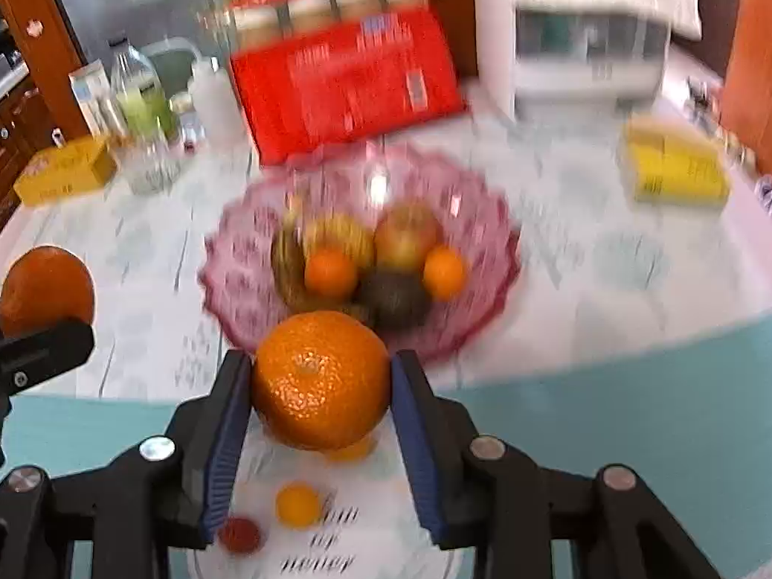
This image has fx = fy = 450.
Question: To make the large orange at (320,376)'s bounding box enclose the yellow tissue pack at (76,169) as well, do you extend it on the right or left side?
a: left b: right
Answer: a: left

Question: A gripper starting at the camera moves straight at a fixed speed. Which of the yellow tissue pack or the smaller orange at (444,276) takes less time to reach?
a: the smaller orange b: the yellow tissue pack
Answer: a: the smaller orange

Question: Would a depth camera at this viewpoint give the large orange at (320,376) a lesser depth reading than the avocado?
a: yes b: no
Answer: a: yes

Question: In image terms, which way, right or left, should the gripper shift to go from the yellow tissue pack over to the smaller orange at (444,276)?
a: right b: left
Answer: a: right

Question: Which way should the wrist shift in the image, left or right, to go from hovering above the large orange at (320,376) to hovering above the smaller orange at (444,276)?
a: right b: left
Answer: a: right

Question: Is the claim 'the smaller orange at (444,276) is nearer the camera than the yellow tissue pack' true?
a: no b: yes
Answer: b: yes

